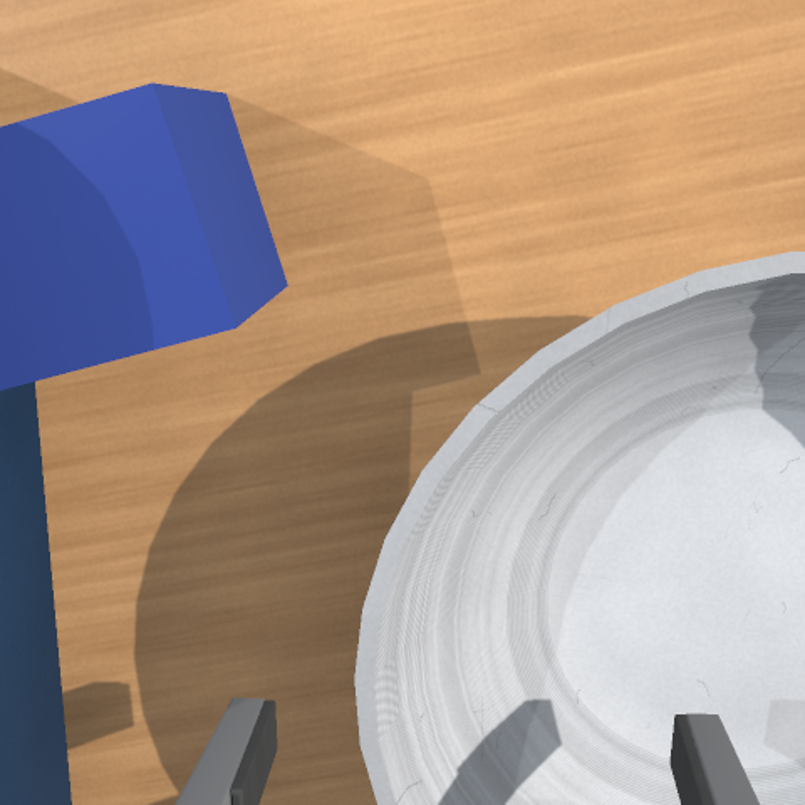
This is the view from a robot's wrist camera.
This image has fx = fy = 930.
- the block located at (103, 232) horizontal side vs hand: Left.
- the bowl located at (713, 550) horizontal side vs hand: Right.
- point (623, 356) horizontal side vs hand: Right.
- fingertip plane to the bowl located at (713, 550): 2.3 cm.
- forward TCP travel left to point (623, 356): 0.8 cm.
